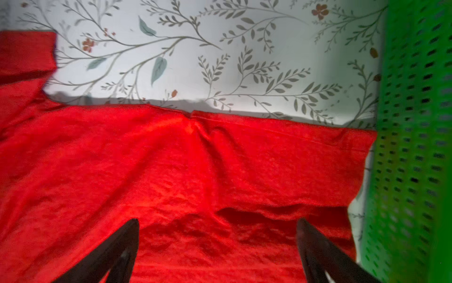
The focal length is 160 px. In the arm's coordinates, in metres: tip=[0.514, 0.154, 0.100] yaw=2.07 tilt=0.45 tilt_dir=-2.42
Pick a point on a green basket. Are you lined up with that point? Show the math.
Green basket: at (401, 223)
Spot straight below the gripper: (225, 184)
Error right in the image ≈ 0.138 m
Error up in the image ≈ -0.013 m
Image right, in the arm's axes = (cos(yaw), sin(yaw)) = (cos(2.07), sin(2.07)) = (-0.479, 0.878)
Image up, in the arm's axes = (-sin(yaw), cos(yaw)) = (-0.878, -0.479)
Move = error right * image right + error up * image up = 0.138 * (-0.479, 0.878) + (-0.013) * (-0.878, -0.479) = (-0.055, 0.127) m
Target = tip + move = (0.514, 0.154) + (-0.055, 0.127) = (0.459, 0.281) m
Length of the move = sqrt((-0.055)^2 + 0.127^2) = 0.138 m
Lined up (within 0.02 m)? 0.138 >= 0.02, so no
